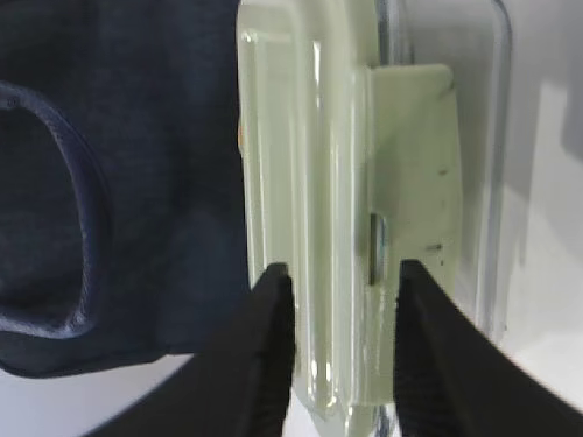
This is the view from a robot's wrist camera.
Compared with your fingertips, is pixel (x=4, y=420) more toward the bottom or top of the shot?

Bottom

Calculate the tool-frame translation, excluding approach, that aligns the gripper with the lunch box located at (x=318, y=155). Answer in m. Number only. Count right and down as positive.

(-0.005, -0.021)

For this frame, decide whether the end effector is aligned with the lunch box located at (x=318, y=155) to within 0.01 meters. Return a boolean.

False

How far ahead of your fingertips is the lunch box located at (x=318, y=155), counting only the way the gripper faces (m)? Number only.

0.030

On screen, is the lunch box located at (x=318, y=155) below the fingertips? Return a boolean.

False

